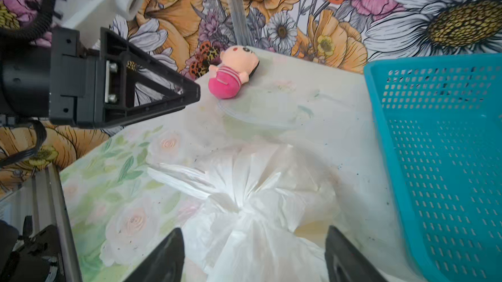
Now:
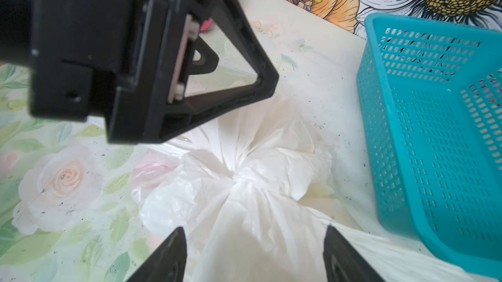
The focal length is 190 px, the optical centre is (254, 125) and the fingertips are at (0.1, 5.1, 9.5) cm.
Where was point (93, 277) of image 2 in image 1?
out of view
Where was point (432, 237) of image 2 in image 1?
[438, 276]
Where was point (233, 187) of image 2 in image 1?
[239, 219]
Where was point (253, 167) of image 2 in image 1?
[253, 203]
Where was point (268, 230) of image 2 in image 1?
[261, 253]
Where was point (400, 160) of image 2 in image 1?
[397, 193]
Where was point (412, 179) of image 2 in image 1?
[409, 212]
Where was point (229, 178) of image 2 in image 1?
[236, 213]
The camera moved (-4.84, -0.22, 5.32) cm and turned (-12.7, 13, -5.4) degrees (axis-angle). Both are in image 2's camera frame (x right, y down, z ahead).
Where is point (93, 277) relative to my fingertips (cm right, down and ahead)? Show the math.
In image 1: out of view, so can't triangulate
Depth by eye: about 21.0 cm
Right of the camera: about -17.8 cm
Down from the camera: about 15.6 cm
Offset = (right, down, depth) - fingertips = (-17.8, 15.6, 21.0) - (0.1, 5.1, 9.5) = (-17.9, 10.5, 11.5) cm
Would the fingertips close on that exact spot? no
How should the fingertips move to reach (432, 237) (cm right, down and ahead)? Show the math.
In image 1: (438, 276)
Lens distortion: small
With the camera's turn undone = (438, 276) rotated by (12.7, -13, 5.4) degrees = (344, 211)
Parallax in x = 344 - 432 = -88 px
Pixels from centre = 344 - 254 = 90 px
Depth = (focal length * move right - pixels from centre * move ahead) / parallax = (190 * (-4.84) - 90 * 5.32) / (-88) = (-919.6 - 478.8) / (-88) = -1398.4 / (-88) = 15.9 cm
Right of the camera: about 14.9 cm
Down from the camera: about 8.7 cm
Offset = (right, down, depth) - fingertips = (14.9, 8.7, 15.9) - (0.1, 5.1, 9.5) = (14.8, 3.6, 6.4) cm
Would the fingertips close on that exact spot? no
